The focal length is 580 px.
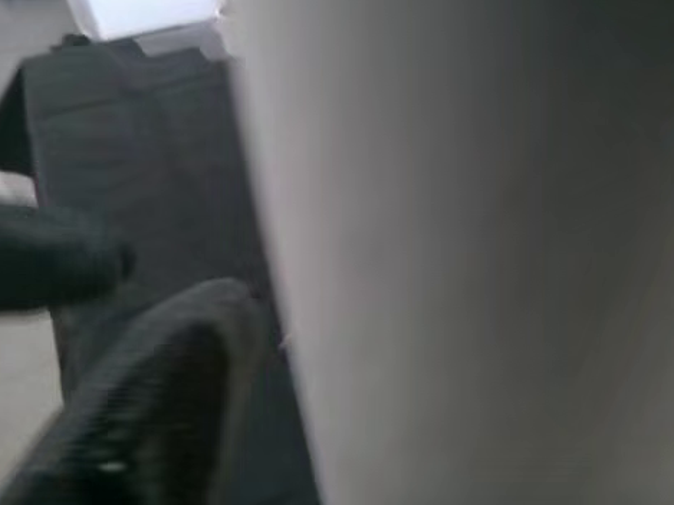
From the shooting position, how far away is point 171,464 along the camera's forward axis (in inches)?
2.73

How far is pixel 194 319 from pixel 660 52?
0.06 meters

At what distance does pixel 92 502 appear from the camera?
60 mm

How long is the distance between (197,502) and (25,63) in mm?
659

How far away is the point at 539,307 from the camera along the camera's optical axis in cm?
4.7

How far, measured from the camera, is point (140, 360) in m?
0.07

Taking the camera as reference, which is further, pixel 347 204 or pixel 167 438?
pixel 167 438

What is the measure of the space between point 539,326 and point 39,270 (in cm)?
12.9

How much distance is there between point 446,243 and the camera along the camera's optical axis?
4.5cm

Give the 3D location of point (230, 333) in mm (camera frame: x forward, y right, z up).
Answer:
(87, -15, -12)

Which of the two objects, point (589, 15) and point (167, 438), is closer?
point (589, 15)

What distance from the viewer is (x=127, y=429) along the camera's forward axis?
0.06 metres

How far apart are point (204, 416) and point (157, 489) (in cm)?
1.2

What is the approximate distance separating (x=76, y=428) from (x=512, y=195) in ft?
0.16

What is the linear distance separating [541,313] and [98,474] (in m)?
0.04

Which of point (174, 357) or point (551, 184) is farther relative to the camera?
point (174, 357)

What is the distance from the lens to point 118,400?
0.07 metres

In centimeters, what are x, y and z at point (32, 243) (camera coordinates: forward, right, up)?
(14.5, -7.1, 0.2)

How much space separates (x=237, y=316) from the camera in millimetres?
90

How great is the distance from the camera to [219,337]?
0.08m

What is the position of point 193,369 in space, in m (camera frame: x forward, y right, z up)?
(0.075, -0.018, -0.014)
